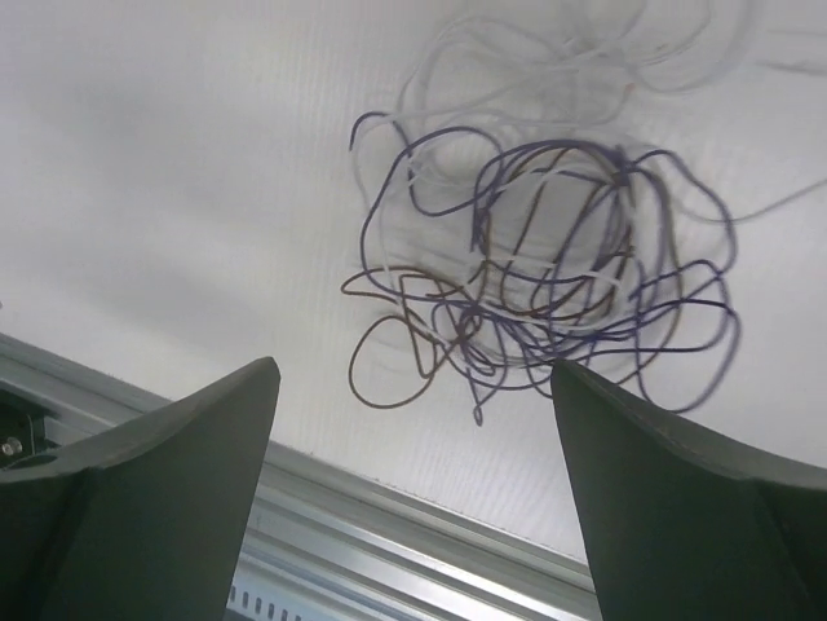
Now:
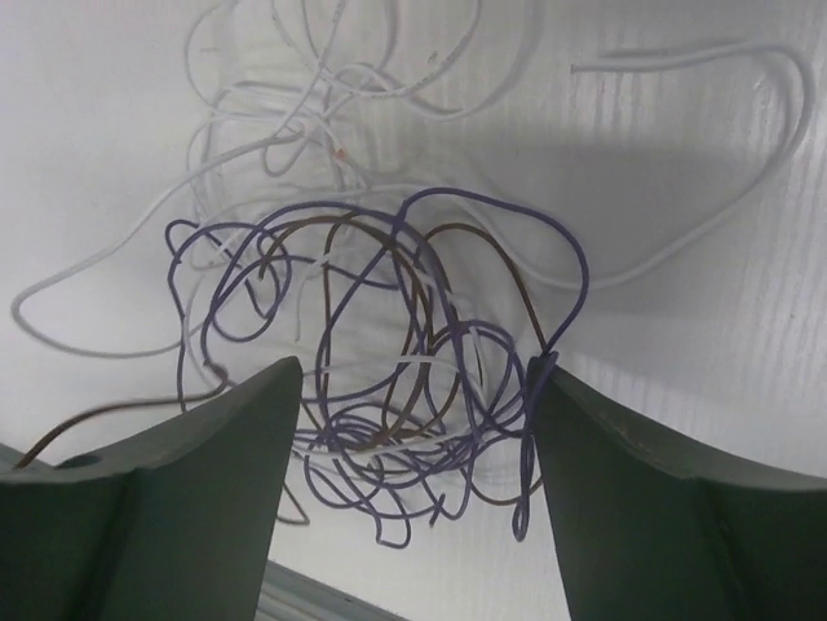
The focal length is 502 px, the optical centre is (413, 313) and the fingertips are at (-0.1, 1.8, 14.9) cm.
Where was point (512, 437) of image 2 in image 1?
[623, 352]
